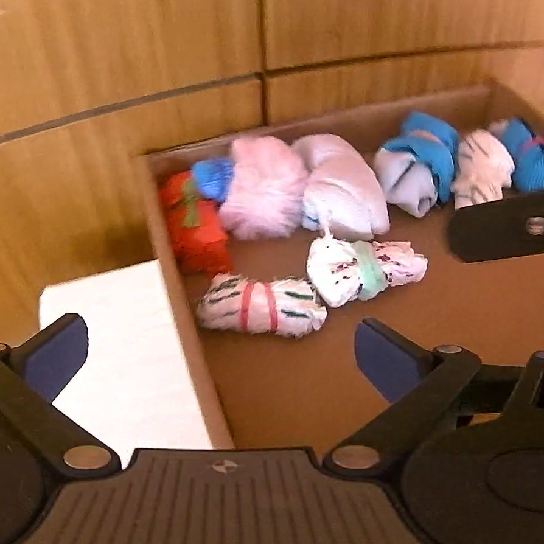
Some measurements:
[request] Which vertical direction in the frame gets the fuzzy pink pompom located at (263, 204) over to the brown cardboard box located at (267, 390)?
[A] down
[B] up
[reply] [A] down
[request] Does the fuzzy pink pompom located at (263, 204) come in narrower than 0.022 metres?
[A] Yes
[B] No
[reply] [B] No
